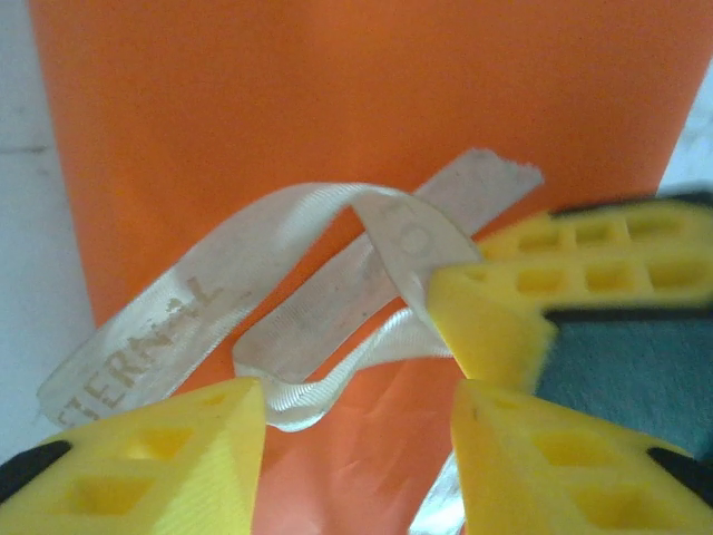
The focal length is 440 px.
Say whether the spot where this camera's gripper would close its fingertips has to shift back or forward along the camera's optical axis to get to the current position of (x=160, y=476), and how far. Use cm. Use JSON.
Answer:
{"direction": "back", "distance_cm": 3.7}

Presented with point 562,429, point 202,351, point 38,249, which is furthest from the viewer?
point 38,249

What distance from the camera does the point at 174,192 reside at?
11.8cm

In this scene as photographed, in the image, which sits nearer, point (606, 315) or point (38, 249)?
point (606, 315)

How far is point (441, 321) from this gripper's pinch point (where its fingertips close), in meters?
0.032

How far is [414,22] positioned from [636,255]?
0.089 m

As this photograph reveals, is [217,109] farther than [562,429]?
Yes

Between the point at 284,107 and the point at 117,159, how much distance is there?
0.046m

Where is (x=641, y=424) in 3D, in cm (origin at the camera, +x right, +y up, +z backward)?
(5.5, -3.0, -8.3)

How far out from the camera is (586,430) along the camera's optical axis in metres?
0.070

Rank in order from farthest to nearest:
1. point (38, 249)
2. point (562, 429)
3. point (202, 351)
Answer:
point (38, 249), point (202, 351), point (562, 429)

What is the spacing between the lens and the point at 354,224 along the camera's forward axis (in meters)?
0.138

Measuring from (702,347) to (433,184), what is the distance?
91 mm

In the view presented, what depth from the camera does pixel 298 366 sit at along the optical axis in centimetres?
13.2

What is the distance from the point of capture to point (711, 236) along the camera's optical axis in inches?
3.48

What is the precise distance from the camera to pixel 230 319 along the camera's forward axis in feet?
0.347

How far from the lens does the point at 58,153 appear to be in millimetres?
126

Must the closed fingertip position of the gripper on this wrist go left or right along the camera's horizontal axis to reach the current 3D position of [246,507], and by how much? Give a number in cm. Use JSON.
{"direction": "left", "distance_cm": 2.2}

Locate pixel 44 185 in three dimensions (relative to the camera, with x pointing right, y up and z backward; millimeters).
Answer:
(-90, 23, -125)

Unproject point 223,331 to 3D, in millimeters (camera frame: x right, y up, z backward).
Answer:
(-32, -16, -107)

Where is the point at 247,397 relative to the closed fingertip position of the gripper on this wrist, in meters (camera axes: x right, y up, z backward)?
(-0.021, 0.005, 0.013)

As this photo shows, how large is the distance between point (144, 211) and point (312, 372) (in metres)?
0.067

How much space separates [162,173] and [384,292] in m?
0.075

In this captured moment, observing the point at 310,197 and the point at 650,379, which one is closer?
the point at 650,379

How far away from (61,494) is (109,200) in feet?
0.267

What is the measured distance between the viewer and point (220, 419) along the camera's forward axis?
0.073 metres

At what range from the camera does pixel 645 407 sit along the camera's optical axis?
0.080 metres
